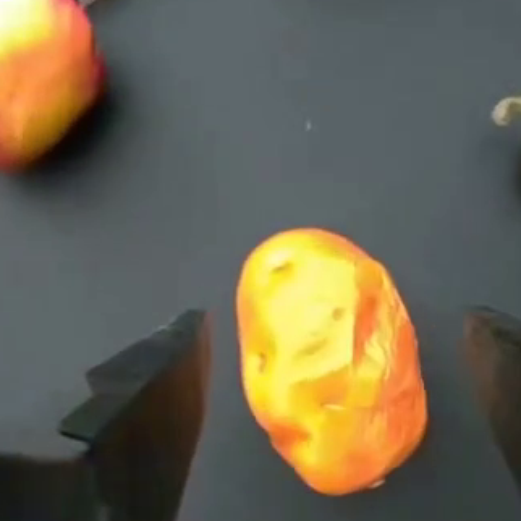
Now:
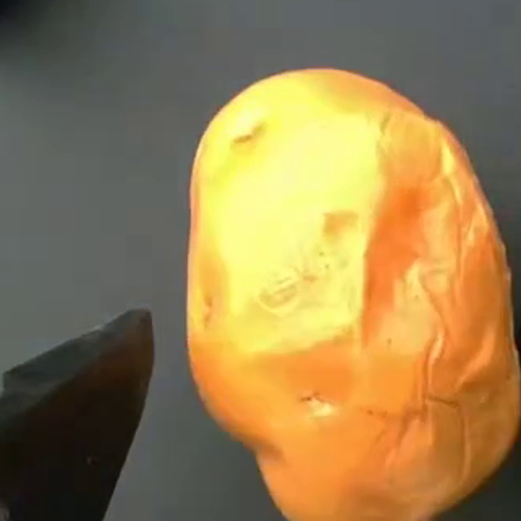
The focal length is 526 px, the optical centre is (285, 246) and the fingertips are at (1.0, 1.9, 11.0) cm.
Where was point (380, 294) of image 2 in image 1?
[359, 348]
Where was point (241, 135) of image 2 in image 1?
[277, 266]
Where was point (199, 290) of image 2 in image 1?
[252, 352]
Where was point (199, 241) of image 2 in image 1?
[253, 325]
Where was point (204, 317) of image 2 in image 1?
[259, 366]
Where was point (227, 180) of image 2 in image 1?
[272, 290]
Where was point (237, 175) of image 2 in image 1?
[278, 288]
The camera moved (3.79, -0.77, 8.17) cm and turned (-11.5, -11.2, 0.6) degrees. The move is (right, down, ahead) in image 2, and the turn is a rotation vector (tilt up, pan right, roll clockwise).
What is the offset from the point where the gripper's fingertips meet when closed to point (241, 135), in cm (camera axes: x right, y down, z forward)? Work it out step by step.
Match in image 1: (277, 266)
Lens distortion: small
Without the rotation = (277, 266) rotated by (11.5, 11.2, -0.6) degrees = (381, 158)
Shift in x = 381 - 241 = 140 px
Pixels from centre = 381 - 285 = 96 px
Depth = (focal length * move right - pixels from centre * move ahead) / shift = (526 * 3.79 - 96 * 8.17) / 140 = (1993.54 - 784.32) / 140 = 1209.22 / 140 = 8.6 cm
Right of the camera = (x - centre x) * depth / focal length = (241 - 285) * 8.6 / 526 = -0.7 cm
Down from the camera = (y - centre y) * depth / focal length = (135 - 246) * 8.6 / 526 = -1.8 cm
Offset = (right, down, depth) - fingertips = (-0.7, -1.8, 8.6) - (1.0, 1.9, 11.0) = (-1.7, -3.7, -2.4) cm
Would closing now pinch that exact spot? no
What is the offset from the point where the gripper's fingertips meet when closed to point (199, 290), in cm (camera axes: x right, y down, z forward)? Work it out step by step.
Match in image 1: (252, 352)
Lens distortion: small
Without the rotation = (252, 352) rotated by (11.5, 11.2, -0.6) degrees = (356, 245)
Shift in x = 356 - 199 = 157 px
Pixels from centre = 356 - 285 = 71 px
Depth = (focal length * move right - pixels from centre * move ahead) / shift = (526 * 3.79 - 71 * 8.17) / 157 = (1993.54 - 580.07) / 157 = 1413.47 / 157 = 9.0 cm
Right of the camera = (x - centre x) * depth / focal length = (199 - 285) * 9.0 / 526 = -1.5 cm
Down from the camera = (y - centre y) * depth / focal length = (290 - 246) * 9.0 / 526 = 0.8 cm
Offset = (right, down, depth) - fingertips = (-1.5, 0.8, 9.0) - (1.0, 1.9, 11.0) = (-2.5, -1.1, -2.0) cm
Would closing now pinch that exact spot? maybe
